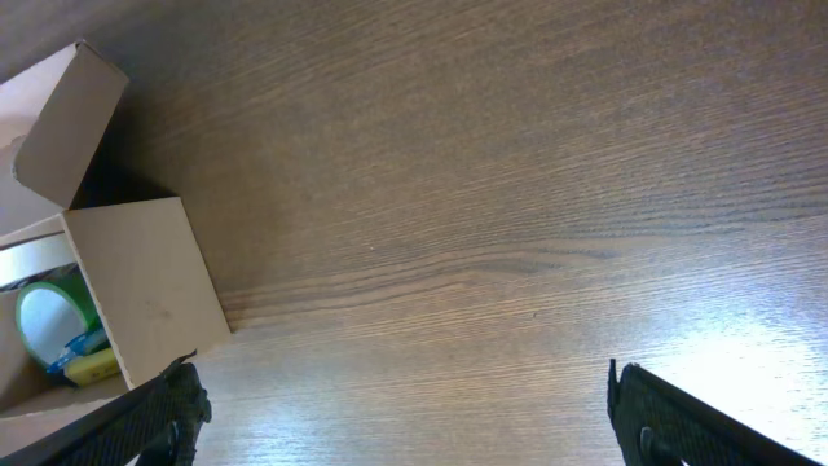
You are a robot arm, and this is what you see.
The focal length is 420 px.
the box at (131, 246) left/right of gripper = left
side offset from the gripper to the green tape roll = 31.3 centimetres left
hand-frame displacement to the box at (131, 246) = 21.1 centimetres left, 6.9 centimetres down and 20.6 centimetres forward
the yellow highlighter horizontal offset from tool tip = 27.5 centimetres left
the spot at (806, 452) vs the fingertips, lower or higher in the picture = lower
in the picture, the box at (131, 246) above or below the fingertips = above
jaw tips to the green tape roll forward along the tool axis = 23.2 centimetres
